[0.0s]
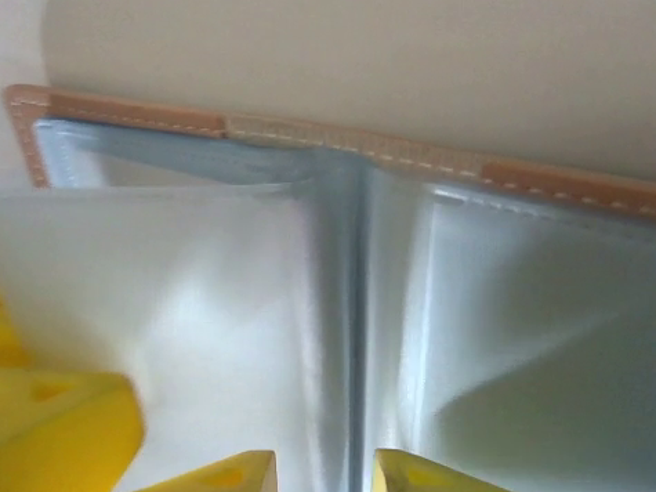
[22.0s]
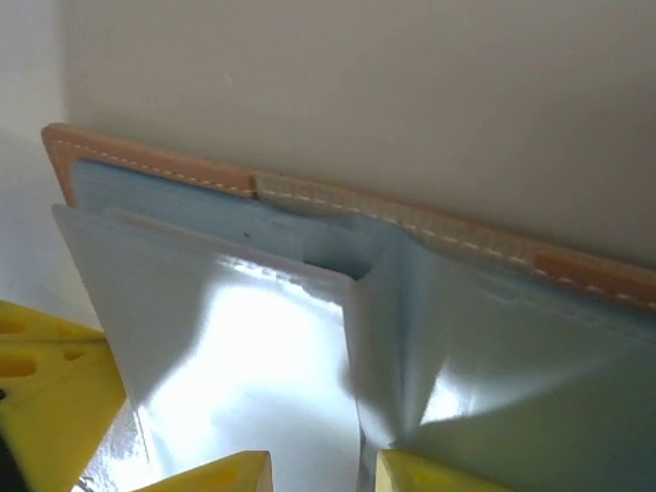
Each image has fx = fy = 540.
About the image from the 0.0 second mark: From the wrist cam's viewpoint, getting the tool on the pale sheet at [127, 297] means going up.
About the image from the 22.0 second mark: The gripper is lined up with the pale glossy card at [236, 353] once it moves 1.6 centimeters left and 1.8 centimeters up.
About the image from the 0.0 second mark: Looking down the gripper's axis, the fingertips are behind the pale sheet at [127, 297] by 0.6 centimeters.
